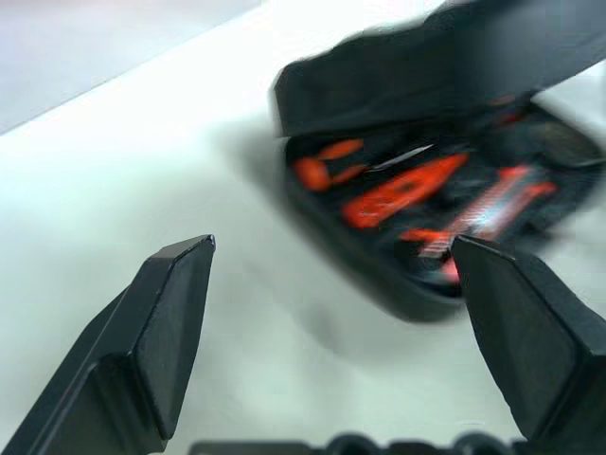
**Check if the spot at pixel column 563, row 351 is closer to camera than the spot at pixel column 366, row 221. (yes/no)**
yes

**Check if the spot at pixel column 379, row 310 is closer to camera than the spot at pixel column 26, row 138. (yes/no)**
yes

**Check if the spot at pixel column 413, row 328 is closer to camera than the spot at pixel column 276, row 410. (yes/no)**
no

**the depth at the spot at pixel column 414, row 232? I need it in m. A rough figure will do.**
0.19 m

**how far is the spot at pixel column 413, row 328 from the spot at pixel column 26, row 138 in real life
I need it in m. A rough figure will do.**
0.22 m

